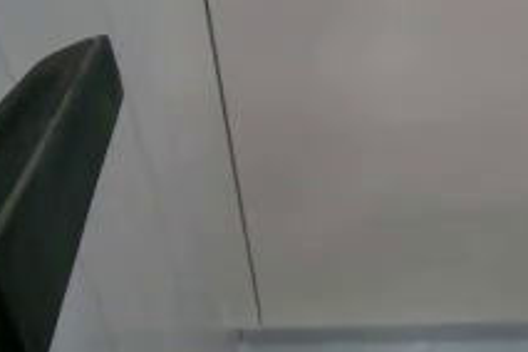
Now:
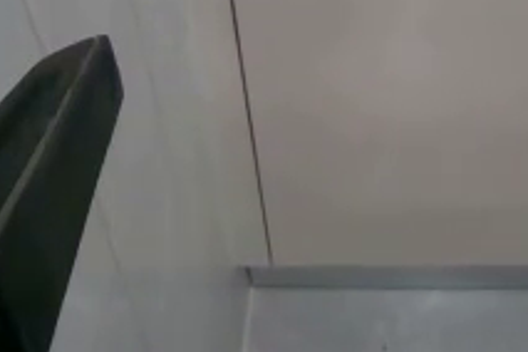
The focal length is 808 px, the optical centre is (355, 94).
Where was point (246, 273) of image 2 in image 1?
[237, 334]
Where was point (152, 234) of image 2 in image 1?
[154, 334]
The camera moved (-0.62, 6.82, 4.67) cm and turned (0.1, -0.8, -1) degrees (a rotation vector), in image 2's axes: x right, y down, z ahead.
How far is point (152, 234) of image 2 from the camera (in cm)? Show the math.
In image 1: (154, 334)
Lens distortion: small
Corrected for the turn = (154, 334) rotated by (-0.1, 0.8, 1) degrees = (162, 331)
Shift in y = 331 - 234 = 97 px
Pixels from centre = 331 - 94 = 237 px
Depth = (focal length * move down - pixels from centre * move ahead) / shift = (808 * 6.82 - 237 * 4.67) / 97 = (5510.56 - 1106.79) / 97 = 4403.77 / 97 = 45.4 cm
